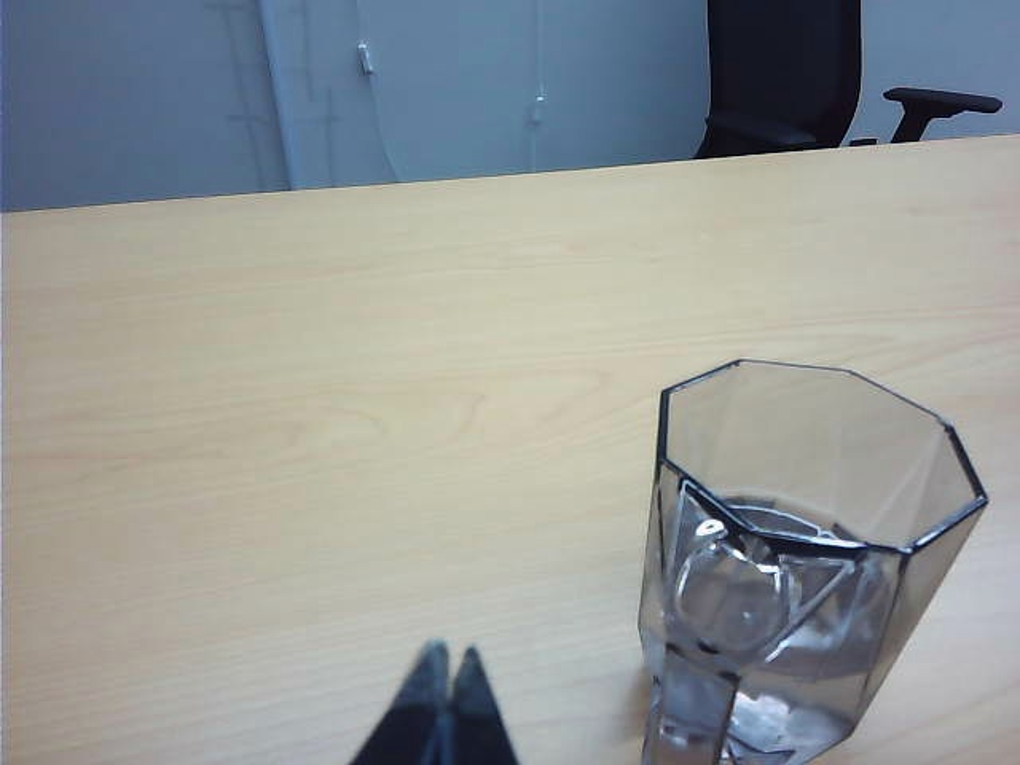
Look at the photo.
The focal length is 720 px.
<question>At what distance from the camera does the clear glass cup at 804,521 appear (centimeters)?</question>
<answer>23.6 centimeters.</answer>
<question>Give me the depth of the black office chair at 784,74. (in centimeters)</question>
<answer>158.1 centimeters.</answer>
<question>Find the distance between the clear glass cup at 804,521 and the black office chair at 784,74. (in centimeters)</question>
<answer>159.9 centimeters.</answer>
